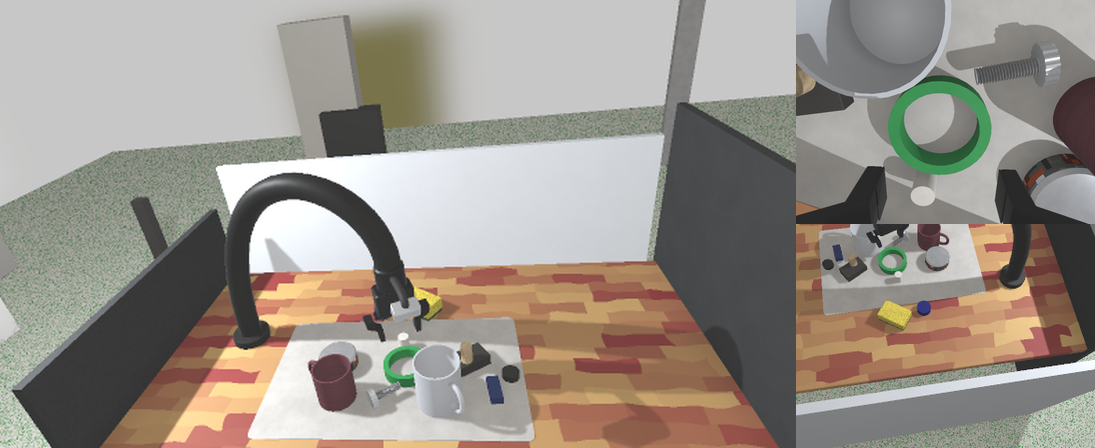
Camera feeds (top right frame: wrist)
### How far away from the viewer does the bolt near (x=1037, y=65) sit (millimeters)?
200

### Tell me the distance from the camera to the cylinder near (x=923, y=188). (Unit: millimeters)
239

### Out of pixel (x=1023, y=123) and pixel (x=809, y=13), which is closer in?
pixel (x=809, y=13)

### Distance of the can near (x=1063, y=187) from the lens (millimeters)?
233

### Which is further into the scene, pixel (x=932, y=140) or pixel (x=866, y=33)?
pixel (x=932, y=140)

### Camera-wise, pixel (x=1029, y=178) or pixel (x=971, y=36), which is closer?
pixel (x=971, y=36)

### How far is pixel (x=1039, y=198) from where the picture was taken (millimeters)?
238

